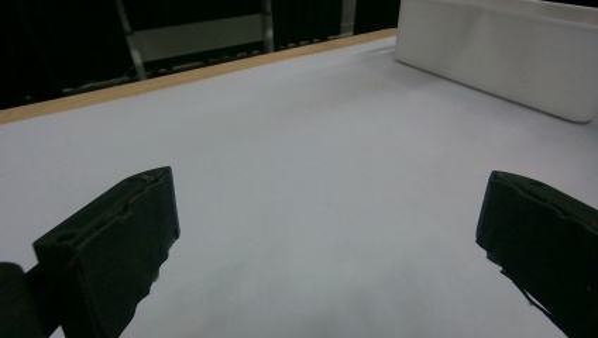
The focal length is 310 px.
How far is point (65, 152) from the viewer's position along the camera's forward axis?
0.913 feet

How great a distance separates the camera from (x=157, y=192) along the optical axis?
0.079 m

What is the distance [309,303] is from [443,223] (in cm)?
11.4

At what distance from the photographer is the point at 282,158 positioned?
0.909ft

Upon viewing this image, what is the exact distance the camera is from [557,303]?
68 millimetres

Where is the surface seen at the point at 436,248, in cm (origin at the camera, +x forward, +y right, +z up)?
(20.1, 9.0, -5.2)

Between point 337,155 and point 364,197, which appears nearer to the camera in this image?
point 364,197

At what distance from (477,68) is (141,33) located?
63.10 inches

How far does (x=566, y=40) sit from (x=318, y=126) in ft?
0.855

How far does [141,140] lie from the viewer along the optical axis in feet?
0.977

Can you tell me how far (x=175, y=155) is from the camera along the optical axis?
0.915 ft

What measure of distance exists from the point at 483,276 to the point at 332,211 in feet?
0.336

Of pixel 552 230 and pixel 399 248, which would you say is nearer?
pixel 552 230

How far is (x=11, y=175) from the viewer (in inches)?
9.92

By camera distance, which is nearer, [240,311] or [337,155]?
[240,311]

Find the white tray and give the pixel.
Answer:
(494, 57)

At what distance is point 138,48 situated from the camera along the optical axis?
5.041 feet

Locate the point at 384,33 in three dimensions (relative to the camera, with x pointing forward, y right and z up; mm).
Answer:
(664, 185, 298)
